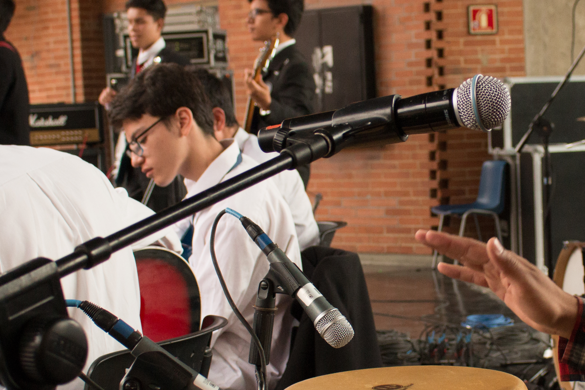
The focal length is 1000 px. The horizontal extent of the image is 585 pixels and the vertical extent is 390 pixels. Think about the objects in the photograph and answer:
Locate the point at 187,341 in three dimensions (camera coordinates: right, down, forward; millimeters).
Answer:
(-209, 295, 2040)

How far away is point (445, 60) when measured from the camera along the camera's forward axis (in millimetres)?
8792

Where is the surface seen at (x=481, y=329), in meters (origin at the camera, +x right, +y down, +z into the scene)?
(1.08, 0.78, 5.67)

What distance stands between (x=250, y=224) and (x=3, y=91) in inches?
163

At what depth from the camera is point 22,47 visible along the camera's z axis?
40.6ft

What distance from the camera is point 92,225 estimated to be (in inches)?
86.4

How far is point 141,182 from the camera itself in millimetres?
5637

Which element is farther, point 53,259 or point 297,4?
point 297,4

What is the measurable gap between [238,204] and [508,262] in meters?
1.84

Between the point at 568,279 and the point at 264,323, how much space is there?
108 inches

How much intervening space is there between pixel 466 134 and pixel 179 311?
652cm

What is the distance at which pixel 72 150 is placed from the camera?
28.4 ft

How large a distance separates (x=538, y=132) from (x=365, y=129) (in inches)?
254

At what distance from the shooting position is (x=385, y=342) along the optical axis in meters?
5.23

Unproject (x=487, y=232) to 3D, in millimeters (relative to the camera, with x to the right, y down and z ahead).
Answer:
(1739, 332, 8847)

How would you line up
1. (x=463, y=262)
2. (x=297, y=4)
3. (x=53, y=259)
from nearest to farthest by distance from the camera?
(x=463, y=262)
(x=53, y=259)
(x=297, y=4)

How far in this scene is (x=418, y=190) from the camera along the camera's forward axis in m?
9.00

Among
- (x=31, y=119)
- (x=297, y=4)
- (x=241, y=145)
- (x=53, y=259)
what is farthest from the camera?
(x=31, y=119)

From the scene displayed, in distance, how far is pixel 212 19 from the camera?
10.9m

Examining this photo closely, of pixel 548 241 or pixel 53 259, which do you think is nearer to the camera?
pixel 53 259

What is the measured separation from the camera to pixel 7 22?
623 cm

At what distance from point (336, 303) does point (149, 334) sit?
2.02 feet

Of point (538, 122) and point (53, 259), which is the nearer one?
point (53, 259)
